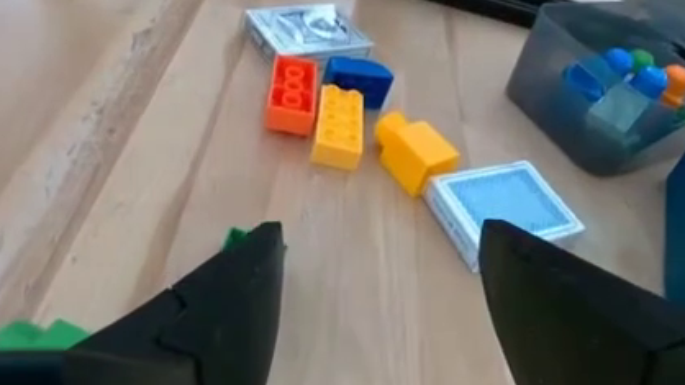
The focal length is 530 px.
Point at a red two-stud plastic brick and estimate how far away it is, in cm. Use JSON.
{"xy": [295, 72], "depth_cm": 39.0}
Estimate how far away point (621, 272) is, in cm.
35.8
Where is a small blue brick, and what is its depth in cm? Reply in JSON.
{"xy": [356, 74], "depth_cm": 39.2}
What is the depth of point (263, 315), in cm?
8.6
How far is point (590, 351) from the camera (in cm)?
6.8
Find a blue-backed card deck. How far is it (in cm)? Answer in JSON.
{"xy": [507, 194], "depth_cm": 35.8}
